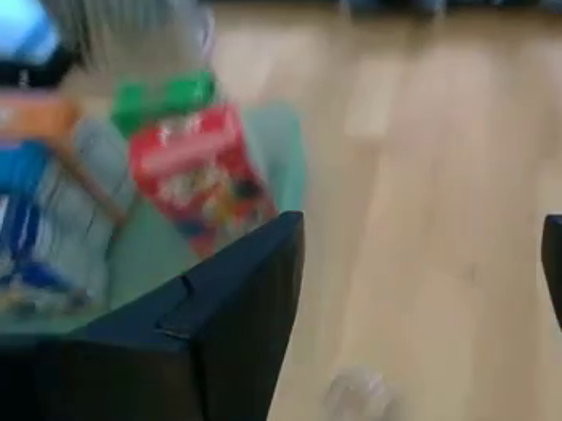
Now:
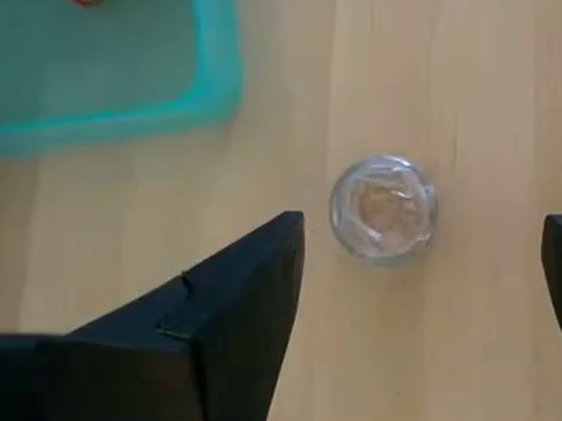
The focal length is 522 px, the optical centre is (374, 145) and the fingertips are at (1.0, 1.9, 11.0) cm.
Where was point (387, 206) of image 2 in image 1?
[360, 408]
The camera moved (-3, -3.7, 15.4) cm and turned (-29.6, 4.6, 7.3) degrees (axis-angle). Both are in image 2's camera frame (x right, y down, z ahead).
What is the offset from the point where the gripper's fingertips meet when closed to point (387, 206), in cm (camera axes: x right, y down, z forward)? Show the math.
Match in image 1: (360, 408)
Lens distortion: small
Corrected for the turn = (360, 408) rotated by (29.6, -4.6, -7.3) degrees = (335, 122)
Disparity in y = 122 - 206 = -84 px
Pixels from centre = 122 - 145 = -23 px
Depth = (focal length * move down - pixels from centre * move ahead) / disparity = (522 * (-3.7) - (-23) * 15.4) / (-84) = (-1931.4 - (-354.2)) / (-84) = -1577.2 / (-84) = 18.8 cm
Right of the camera = (x - centre x) * depth / focal length = (387 - 374) * 18.8 / 522 = 0.5 cm
Down from the camera = (y - centre y) * depth / focal length = (206 - 145) * 18.8 / 522 = 2.2 cm
From the fingertips = (right, down, depth) - fingertips = (0.5, 2.2, 18.8) - (1.0, 1.9, 11.0) = (-0.5, 0.3, 7.8) cm
Between the fingers? no
